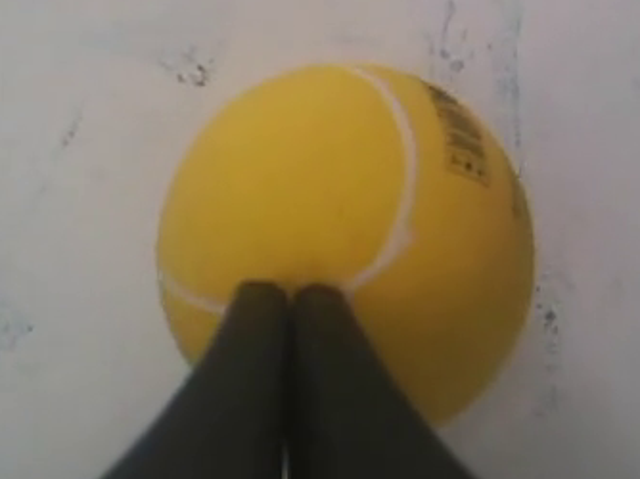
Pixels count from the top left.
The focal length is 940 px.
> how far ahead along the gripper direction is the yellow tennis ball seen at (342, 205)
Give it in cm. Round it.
2 centimetres
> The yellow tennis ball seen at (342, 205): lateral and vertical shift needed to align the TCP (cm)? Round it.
1 centimetre to the right, 1 centimetre up
